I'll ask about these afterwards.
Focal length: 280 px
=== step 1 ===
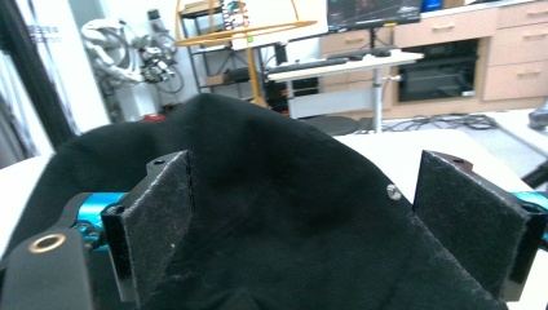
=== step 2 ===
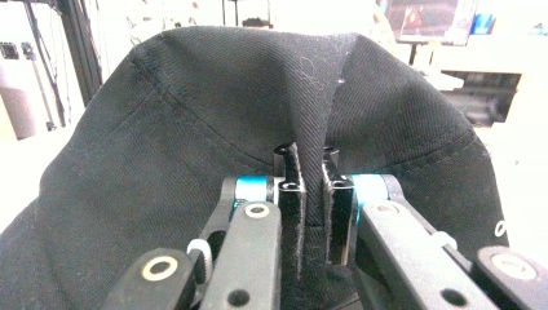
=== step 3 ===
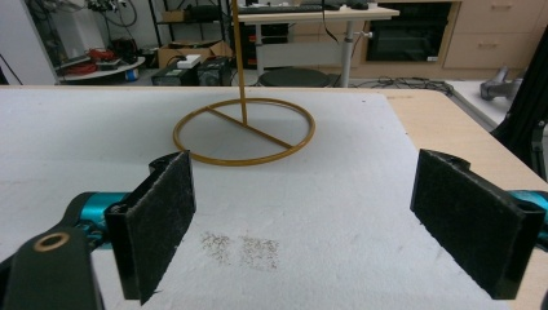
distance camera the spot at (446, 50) 2282mm
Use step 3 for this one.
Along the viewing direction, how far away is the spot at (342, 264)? 166mm
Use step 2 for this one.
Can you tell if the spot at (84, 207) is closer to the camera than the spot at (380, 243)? no
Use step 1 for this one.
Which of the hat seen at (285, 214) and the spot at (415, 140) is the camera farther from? the spot at (415, 140)
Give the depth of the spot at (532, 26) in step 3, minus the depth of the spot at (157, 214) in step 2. 1966mm
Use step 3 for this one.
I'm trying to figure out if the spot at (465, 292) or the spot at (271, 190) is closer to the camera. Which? the spot at (465, 292)
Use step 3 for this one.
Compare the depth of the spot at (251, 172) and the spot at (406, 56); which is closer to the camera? the spot at (251, 172)
